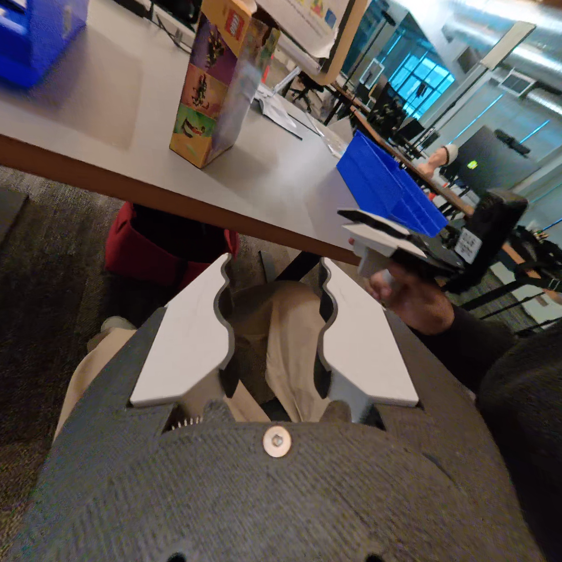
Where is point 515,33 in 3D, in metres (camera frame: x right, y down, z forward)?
(2.026, -2.143, 2.041)

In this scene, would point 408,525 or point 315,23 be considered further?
point 315,23

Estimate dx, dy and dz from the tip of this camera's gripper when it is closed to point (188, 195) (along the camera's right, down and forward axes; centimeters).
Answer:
(-10.5, -8.3, 11.7)

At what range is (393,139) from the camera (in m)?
2.93

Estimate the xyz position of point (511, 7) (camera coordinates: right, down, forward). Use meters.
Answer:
(3.830, -4.544, 3.912)

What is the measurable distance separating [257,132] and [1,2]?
1.186 feet

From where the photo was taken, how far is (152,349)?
7.5 centimetres

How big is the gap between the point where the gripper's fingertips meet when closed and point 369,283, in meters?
0.24

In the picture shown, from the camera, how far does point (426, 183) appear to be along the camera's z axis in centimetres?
297.5

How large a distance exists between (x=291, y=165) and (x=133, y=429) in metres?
0.54

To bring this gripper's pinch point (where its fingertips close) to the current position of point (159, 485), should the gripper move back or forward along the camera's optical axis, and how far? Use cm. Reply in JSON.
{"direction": "back", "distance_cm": 10.9}

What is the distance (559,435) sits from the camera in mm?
194

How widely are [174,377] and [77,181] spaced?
0.849 feet

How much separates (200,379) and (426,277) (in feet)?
1.02

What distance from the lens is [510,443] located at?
0.22 metres

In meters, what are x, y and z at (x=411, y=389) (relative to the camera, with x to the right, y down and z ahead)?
(0.036, 0.030, 0.064)

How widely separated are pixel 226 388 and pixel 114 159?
271mm

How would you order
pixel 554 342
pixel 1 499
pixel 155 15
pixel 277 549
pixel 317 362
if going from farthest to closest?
pixel 155 15
pixel 1 499
pixel 554 342
pixel 317 362
pixel 277 549

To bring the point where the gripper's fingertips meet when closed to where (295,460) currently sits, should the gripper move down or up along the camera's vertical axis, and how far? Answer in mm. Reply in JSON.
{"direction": "down", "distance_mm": 51}

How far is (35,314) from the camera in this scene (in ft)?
2.25

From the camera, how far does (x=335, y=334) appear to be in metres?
0.08

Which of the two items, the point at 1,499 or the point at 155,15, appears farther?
the point at 155,15

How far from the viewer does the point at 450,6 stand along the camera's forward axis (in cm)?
488.2

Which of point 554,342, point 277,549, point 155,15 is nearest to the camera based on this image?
point 277,549

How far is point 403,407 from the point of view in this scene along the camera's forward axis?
0.200 ft

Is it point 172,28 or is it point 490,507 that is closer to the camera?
point 490,507

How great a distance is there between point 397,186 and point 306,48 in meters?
0.41
